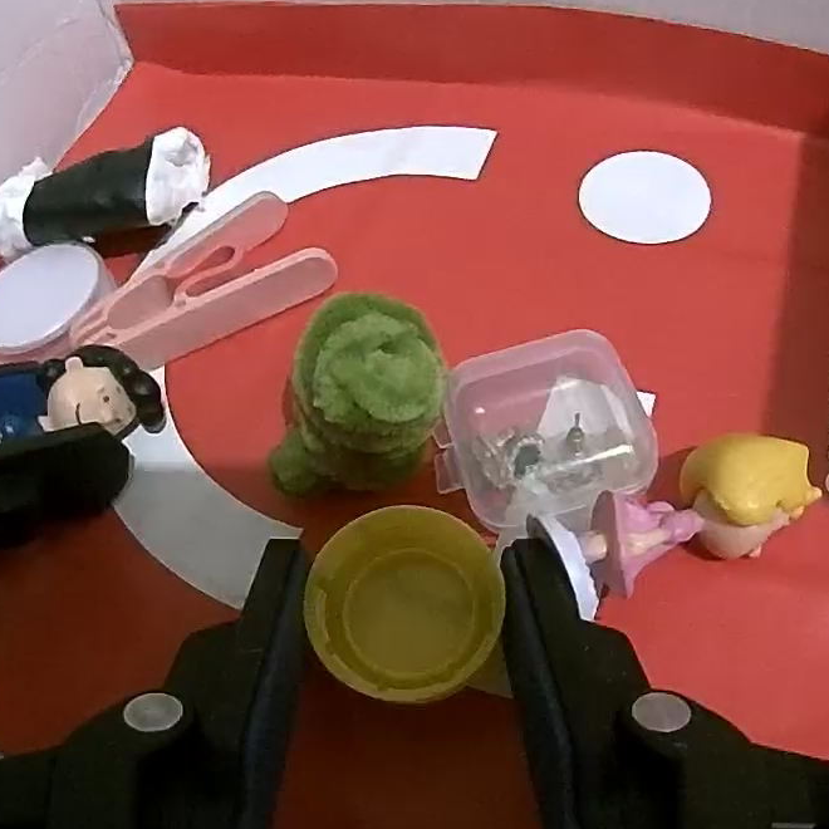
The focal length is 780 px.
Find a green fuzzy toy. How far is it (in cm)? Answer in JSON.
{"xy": [367, 390], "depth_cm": 12.3}
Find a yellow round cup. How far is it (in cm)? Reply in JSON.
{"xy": [402, 606], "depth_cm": 11.5}
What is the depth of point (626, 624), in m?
0.120
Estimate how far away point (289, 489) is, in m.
0.143
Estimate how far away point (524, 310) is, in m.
0.167
